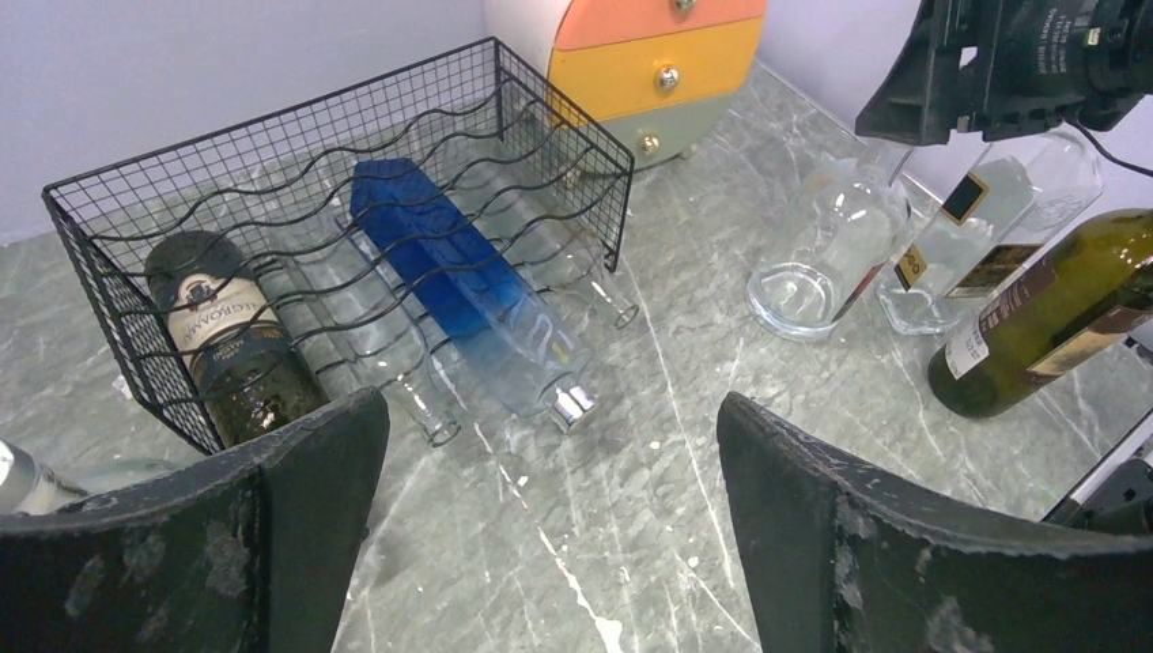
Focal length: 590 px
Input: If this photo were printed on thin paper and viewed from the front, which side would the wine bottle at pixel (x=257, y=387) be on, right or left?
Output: Left
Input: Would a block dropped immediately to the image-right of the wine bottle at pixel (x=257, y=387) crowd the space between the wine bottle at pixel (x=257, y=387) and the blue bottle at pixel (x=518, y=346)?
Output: Yes
